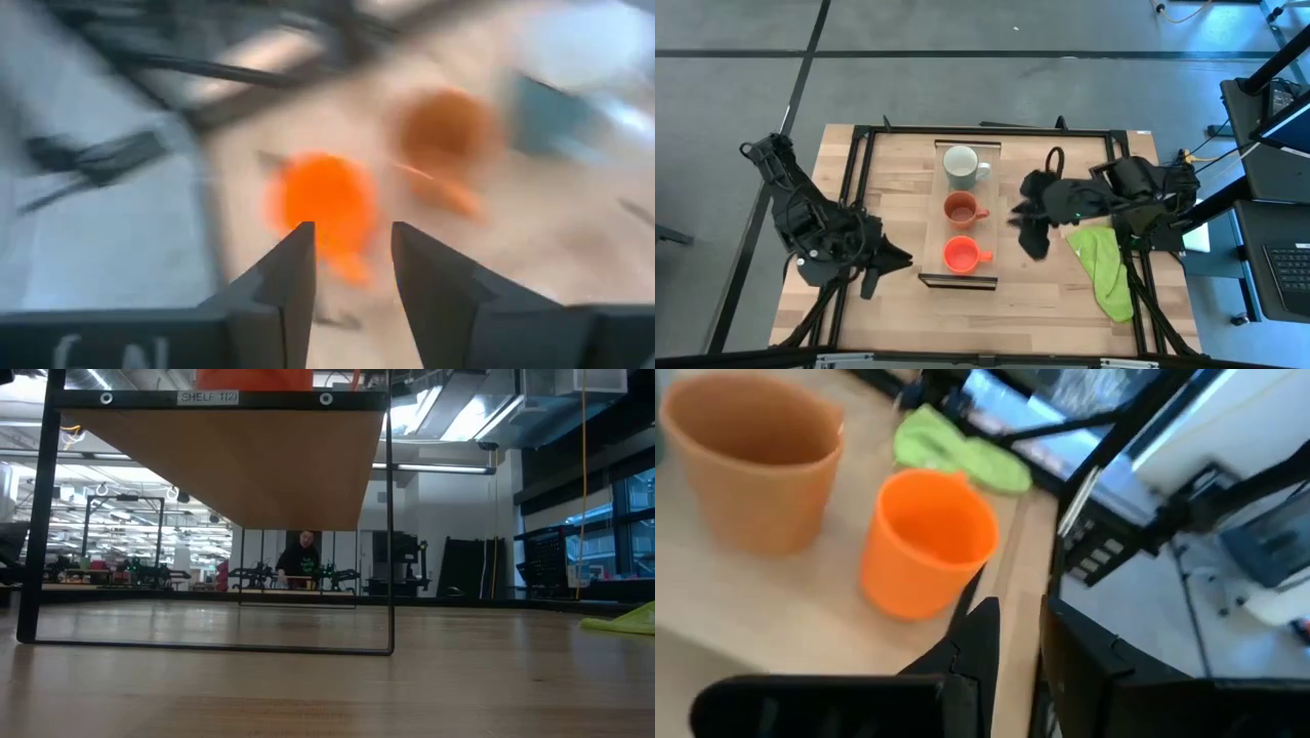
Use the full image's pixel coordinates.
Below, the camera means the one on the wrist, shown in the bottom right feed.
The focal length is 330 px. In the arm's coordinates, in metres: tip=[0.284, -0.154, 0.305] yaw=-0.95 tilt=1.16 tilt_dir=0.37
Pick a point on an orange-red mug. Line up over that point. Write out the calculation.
Orange-red mug: pixel (926, 543)
Going straight down, the gripper lands at: (875, 734)
Gap right in the picture: about 0.001 m
Gap up in the picture: about 0.143 m
Picture right, in the arm's axes = (cos(yaw), sin(yaw)) = (cos(-0.95), sin(-0.95)) = (0.582, -0.813)
Picture up, in the arm's axes = (-sin(yaw), cos(yaw)) = (0.813, 0.582)
Move = gap right * picture right + gap up * picture up = 0.001 * (0.582, -0.813) + 0.143 * (0.813, 0.582) = (0.117, 0.082) m
Target = tip + move = (0.284, -0.154) + (0.117, 0.082) = (0.401, -0.072) m
Length of the move = sqrt(0.117^2 + 0.082^2) = 0.143 m
Lined up before moving (within 0.02 m)? 0.143 >= 0.02, so no
